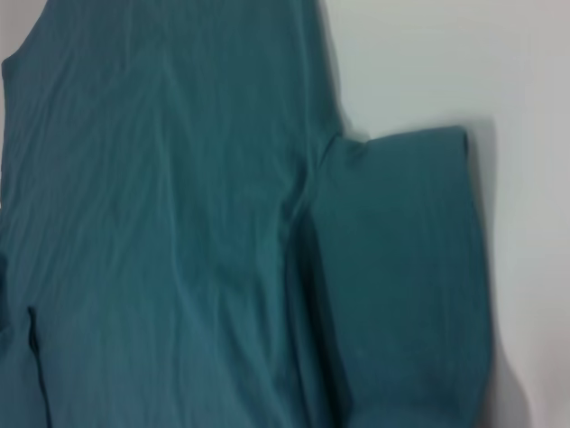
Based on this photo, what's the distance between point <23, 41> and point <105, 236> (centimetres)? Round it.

Around 44cm.

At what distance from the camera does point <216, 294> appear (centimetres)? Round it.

Around 35cm.

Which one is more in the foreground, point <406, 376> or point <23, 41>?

Point <406, 376>.

